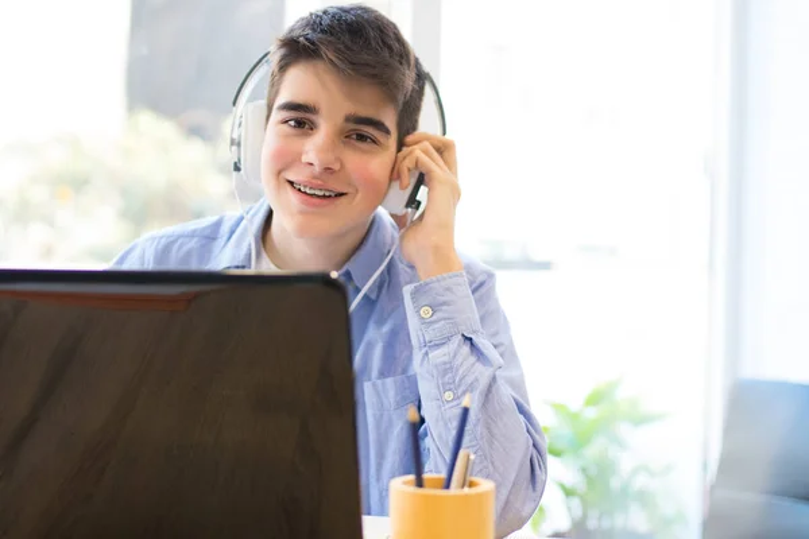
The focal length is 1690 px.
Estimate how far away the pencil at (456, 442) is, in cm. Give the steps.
Edges: (468, 394), (447, 489)
Real size parallel to the image plane ≈ 6.6 cm
Size in pixels = √((468 − 447)² + (489 − 394)²) = 97 px
Depth = focal length × real size / size in pixels = 1690 × 6.6 / 97 = 115.0 cm
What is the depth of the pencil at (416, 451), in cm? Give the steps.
Edges: (413, 405), (418, 487)
Real size parallel to the image plane ≈ 5.5 cm
Size in pixels = √((418 − 413)² + (487 − 405)²) = 82 px
Depth = focal length × real size / size in pixels = 1690 × 5.5 / 82 = 113.4 cm
